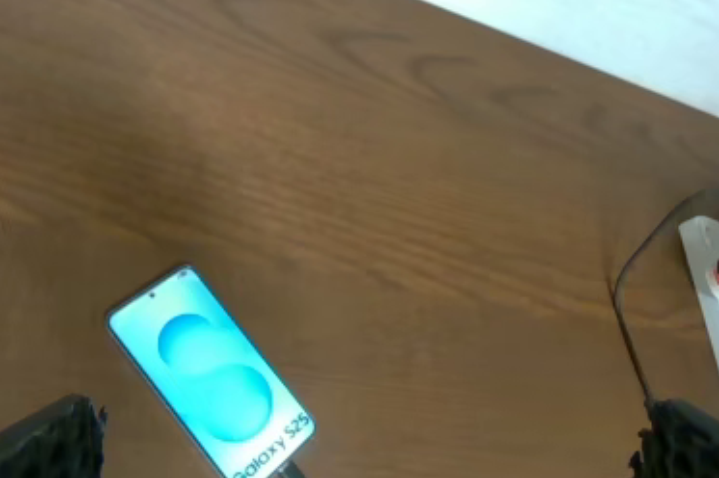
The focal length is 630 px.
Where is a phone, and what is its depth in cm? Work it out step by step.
Pixel: (193, 353)
Opposite edges: (145, 290), (281, 465)
Apparent size = √((281 - 145)² + (465 - 290)²) = 222 px
Real size ≈ 14.4 cm
Depth = focal length · real size / apparent size = 630 · 14.4 / 222 = 40.9 cm
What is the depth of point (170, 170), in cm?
46.8
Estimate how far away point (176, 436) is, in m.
0.39
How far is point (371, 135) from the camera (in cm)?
57.3
